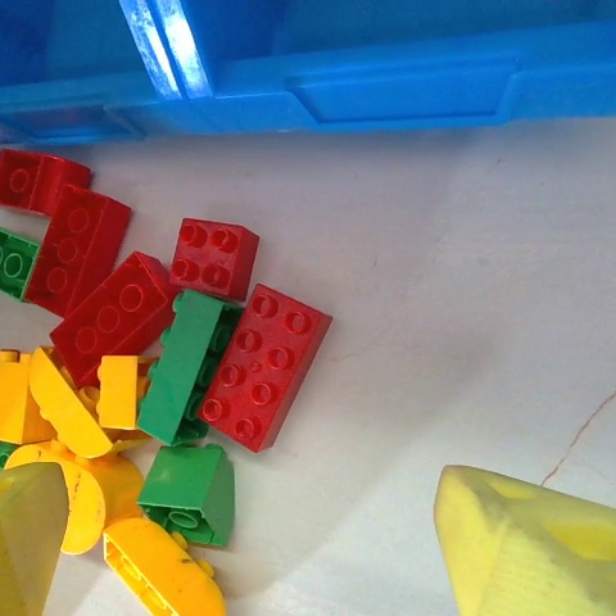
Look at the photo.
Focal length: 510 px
Input: From the jaws, how far left or right is the red brick seen at [261, 365] in centimetres?
Output: 0.4 to the right
Input: Give me the range from the camera to the red brick seen at [261, 365]. Answer in centimetres. Leave out the unit.
Output: 20.7
